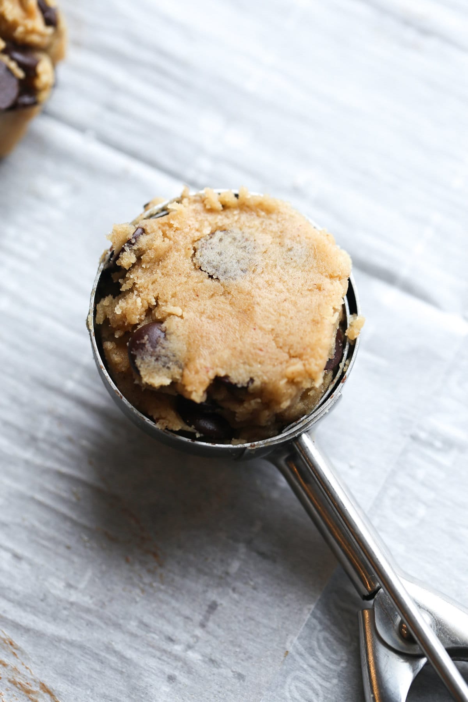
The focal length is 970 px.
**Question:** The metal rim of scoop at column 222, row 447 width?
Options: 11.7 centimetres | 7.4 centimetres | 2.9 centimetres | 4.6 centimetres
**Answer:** 4.6 centimetres

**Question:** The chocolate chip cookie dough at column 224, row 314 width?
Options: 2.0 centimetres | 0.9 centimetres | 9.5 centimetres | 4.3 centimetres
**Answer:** 4.3 centimetres

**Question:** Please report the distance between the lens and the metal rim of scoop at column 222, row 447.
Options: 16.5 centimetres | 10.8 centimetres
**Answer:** 16.5 centimetres

